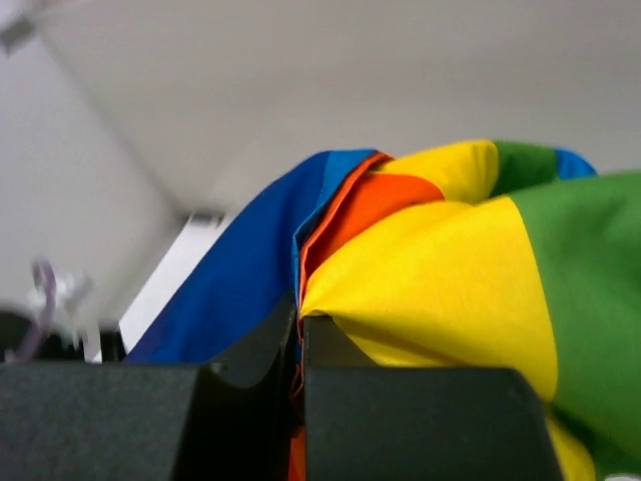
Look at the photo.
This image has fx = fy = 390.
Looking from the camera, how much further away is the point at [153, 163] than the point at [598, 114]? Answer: The depth gap between the point at [598, 114] and the farther point at [153, 163] is 20.2 in.
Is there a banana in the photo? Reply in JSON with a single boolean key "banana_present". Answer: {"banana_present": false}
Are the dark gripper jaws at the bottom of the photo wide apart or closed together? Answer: The gripper jaws are closed together.
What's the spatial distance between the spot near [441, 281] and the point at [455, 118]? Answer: distance from the spot near [441, 281] to the point at [455, 118] is roughly 20.2 in
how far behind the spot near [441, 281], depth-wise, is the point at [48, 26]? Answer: The additional distance from the camera to the point at [48, 26], beyond the spot near [441, 281], is 23.3 in.
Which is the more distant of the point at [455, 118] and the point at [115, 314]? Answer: Of the point at [455, 118] and the point at [115, 314], the more distant from the viewpoint is the point at [115, 314].
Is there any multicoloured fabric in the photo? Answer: Yes, there is a multicoloured piece of fabric.
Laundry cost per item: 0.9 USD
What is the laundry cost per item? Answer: 0.9 USD
